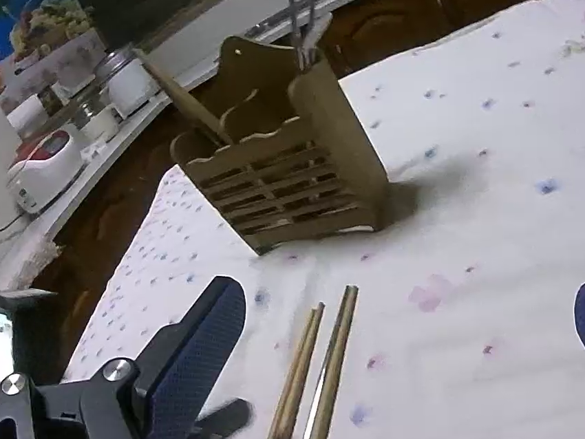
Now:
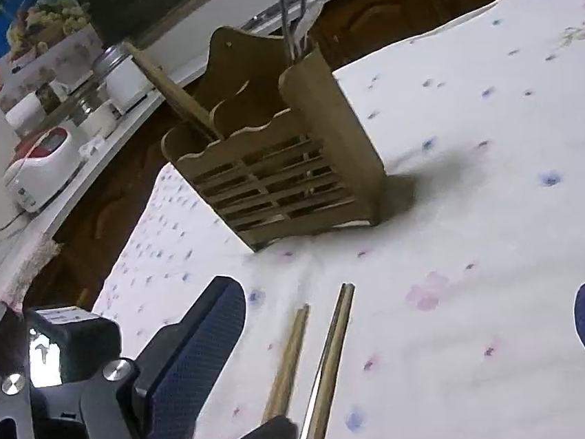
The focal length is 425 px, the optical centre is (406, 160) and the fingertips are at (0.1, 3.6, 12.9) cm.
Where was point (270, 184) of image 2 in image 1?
[276, 189]
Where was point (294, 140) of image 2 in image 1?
[301, 146]
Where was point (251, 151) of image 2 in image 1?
[259, 157]
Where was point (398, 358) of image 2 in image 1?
[401, 358]
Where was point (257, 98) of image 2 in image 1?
[264, 106]
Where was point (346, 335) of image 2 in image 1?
[349, 335]
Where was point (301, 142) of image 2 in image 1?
[308, 148]
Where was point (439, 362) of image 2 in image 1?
[441, 362]
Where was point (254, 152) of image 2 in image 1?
[262, 158]
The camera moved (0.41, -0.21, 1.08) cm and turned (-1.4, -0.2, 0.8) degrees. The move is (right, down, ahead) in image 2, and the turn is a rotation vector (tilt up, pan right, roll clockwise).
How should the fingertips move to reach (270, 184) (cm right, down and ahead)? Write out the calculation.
Same point in image 1: (276, 189)
Lens distortion: small
Without the rotation = (276, 189) rotated by (1.4, 0.2, -0.8) degrees = (278, 180)
Shift in x = 278 - 270 = 8 px, too small to triangulate
Estimated depth: about 33.1 cm
Right of the camera: about -11.1 cm
Down from the camera: about 1.9 cm
Offset = (right, down, depth) - fingertips = (-11.1, 1.9, 33.1) - (0.1, 3.6, 12.9) = (-11.2, -1.7, 20.2) cm
Between the fingers? no
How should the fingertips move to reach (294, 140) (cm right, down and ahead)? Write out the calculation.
Same point in image 1: (301, 146)
Lens distortion: small
Without the rotation = (301, 146) rotated by (1.4, 0.2, -0.8) degrees = (302, 137)
Shift in x = 302 - 294 = 8 px, too small to triangulate
Estimated depth: about 30.3 cm
Right of the camera: about -8.2 cm
Down from the camera: about -1.5 cm
Offset = (right, down, depth) - fingertips = (-8.2, -1.5, 30.3) - (0.1, 3.6, 12.9) = (-8.3, -5.1, 17.4) cm
Between the fingers? no
